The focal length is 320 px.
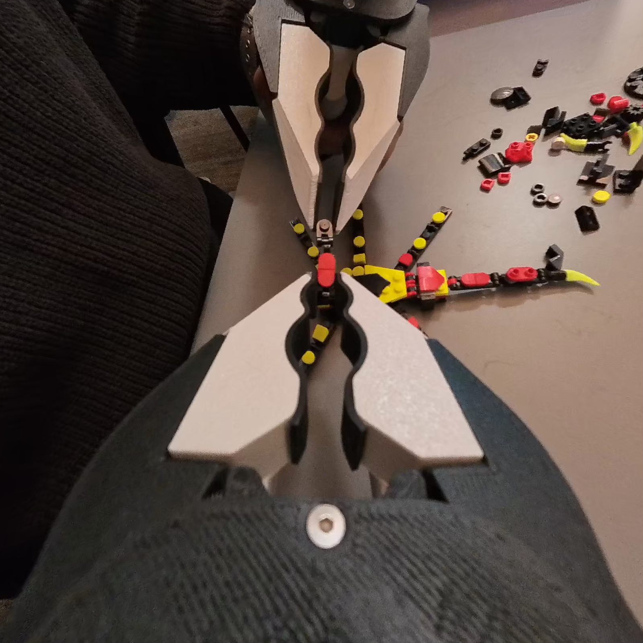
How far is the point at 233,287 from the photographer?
0.825 ft

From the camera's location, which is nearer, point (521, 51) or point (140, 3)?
point (140, 3)

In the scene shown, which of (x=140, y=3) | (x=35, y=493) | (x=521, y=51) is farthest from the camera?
(x=521, y=51)

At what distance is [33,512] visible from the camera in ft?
0.618

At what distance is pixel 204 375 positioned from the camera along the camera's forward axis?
0.083 metres

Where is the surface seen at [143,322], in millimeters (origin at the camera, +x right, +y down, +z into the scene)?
(-113, -1, 208)

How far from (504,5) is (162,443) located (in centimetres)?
45.0

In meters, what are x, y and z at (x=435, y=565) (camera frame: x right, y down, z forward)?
(0.016, 0.034, 0.048)

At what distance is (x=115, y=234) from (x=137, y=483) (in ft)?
0.586

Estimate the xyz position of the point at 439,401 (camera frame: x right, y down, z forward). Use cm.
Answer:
(2.8, 1.8, 7.6)

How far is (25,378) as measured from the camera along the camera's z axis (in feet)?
0.539

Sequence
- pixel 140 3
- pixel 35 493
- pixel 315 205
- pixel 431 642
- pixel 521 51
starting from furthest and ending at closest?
pixel 521 51 > pixel 140 3 > pixel 35 493 > pixel 315 205 > pixel 431 642

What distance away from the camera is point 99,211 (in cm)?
18.7

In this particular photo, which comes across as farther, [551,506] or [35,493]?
[35,493]

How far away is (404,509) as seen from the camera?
53 mm

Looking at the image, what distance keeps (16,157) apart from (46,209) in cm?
2.6

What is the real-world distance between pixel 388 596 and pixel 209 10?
0.347m

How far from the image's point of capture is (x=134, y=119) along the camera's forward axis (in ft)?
1.002

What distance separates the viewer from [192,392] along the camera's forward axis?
0.079 metres

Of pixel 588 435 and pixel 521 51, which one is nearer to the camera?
pixel 588 435

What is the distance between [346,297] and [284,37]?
5.42 inches

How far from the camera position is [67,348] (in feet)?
0.587

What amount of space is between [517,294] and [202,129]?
1.905 meters
